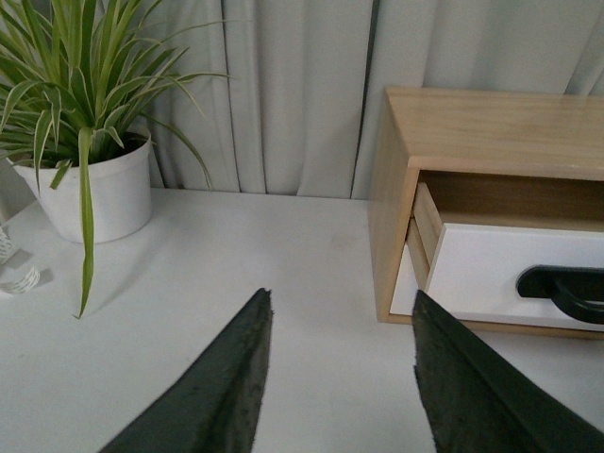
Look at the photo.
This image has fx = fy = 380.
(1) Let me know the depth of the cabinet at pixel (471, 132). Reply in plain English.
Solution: Roughly 396 mm.
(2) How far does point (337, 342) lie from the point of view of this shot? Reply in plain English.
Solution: Around 427 mm.
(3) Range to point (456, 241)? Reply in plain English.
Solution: Point (456, 241) sits about 268 mm away.
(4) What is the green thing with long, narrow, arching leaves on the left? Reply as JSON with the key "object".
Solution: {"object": "plant"}
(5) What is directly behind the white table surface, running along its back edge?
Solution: A pale curtain
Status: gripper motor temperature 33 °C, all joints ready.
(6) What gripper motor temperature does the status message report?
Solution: The gripper motor temperature is 33 °C.
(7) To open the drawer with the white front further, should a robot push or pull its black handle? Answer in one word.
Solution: Pull
